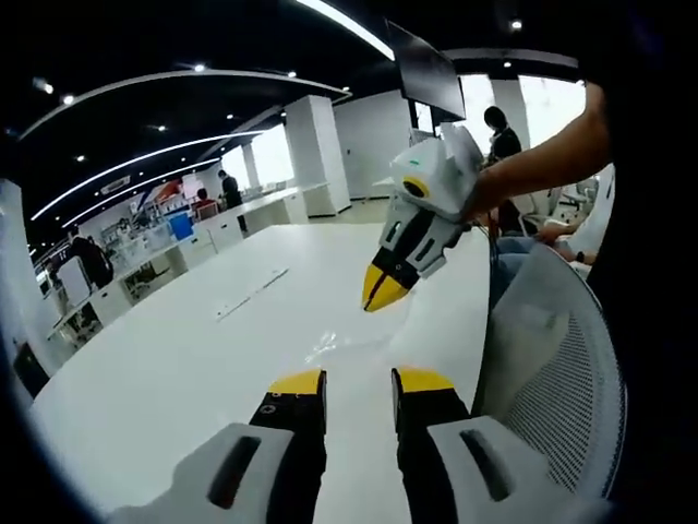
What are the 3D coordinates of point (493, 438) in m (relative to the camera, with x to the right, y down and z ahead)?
(0.041, 0.052, 0.044)

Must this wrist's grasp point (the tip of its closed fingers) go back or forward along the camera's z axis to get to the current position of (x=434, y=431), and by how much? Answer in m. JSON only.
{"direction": "back", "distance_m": 0.069}

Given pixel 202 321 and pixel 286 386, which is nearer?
pixel 286 386

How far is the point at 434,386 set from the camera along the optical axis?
8.4cm

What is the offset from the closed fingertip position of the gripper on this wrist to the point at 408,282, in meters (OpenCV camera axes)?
(0.056, -0.030, 0.104)

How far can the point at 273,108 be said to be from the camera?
4.03 m

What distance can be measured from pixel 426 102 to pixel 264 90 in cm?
403.1

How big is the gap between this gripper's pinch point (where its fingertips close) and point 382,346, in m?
0.27

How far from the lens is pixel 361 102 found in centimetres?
423.1

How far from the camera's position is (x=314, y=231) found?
3.547ft

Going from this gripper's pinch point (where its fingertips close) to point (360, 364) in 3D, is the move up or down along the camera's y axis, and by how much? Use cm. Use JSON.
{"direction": "down", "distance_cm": 11.3}

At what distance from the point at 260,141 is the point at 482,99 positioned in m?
5.27

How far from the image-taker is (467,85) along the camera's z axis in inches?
123.56

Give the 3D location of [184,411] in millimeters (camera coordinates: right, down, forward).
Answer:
(-303, 264, 259)

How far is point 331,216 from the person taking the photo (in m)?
4.47

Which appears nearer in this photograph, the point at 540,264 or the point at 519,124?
the point at 540,264

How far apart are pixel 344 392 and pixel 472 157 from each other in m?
0.33

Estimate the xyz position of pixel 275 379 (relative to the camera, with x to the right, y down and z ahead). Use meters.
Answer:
(-0.134, 0.196, 0.336)

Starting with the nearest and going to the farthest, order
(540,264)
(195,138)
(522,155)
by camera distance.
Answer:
(522,155), (540,264), (195,138)

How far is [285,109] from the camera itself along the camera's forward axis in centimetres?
399.7

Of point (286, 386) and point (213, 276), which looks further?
point (213, 276)

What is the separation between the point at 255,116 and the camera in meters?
4.17

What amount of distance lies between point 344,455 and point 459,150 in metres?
0.35

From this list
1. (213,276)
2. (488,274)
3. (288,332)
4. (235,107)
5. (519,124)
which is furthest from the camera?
(235,107)

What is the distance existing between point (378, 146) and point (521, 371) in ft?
16.58

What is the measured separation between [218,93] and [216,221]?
2.48 m

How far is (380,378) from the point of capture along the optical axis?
1.034 ft
